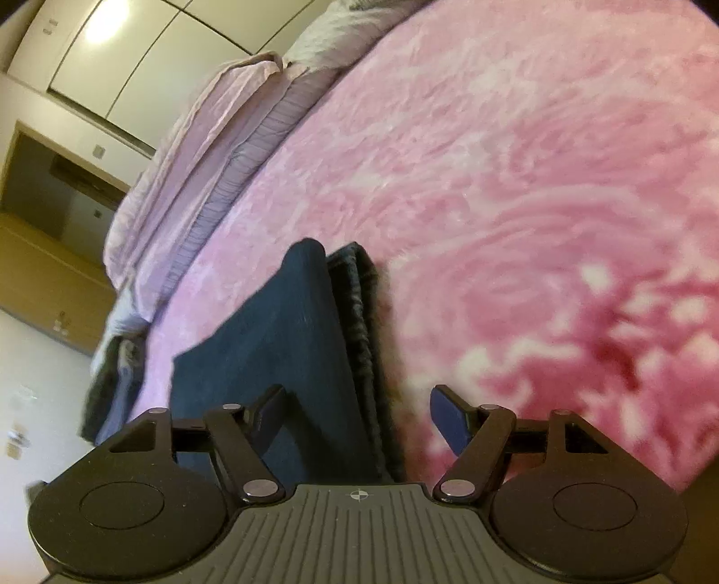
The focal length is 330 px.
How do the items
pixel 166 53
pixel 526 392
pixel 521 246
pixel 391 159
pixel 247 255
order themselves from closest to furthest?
pixel 526 392 → pixel 521 246 → pixel 391 159 → pixel 247 255 → pixel 166 53

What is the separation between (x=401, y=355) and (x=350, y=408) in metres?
0.067

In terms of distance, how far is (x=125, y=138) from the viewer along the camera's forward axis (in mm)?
1664

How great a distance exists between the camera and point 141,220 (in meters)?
0.703

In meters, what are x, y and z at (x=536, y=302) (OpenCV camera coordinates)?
(0.086, -0.004, 0.147)

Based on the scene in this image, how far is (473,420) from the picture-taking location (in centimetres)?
9.1

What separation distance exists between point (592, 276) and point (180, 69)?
2.424 meters

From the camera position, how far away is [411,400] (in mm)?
174

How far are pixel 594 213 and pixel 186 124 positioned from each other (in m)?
0.787

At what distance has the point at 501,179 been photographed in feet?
0.649

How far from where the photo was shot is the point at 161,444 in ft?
0.212

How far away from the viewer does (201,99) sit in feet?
1.889

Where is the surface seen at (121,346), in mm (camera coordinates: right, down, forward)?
(-714, 109, 810)

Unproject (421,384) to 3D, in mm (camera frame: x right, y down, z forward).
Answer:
(33, 40, 175)

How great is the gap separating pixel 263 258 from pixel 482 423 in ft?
1.367

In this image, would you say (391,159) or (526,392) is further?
(391,159)

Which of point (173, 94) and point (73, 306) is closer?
point (173, 94)

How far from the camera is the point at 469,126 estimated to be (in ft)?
0.815

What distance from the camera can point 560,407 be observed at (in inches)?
4.62

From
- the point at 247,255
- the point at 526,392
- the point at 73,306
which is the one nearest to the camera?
the point at 526,392

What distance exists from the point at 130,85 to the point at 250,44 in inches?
33.73

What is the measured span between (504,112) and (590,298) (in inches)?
7.34

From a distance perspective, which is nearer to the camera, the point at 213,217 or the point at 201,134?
the point at 201,134
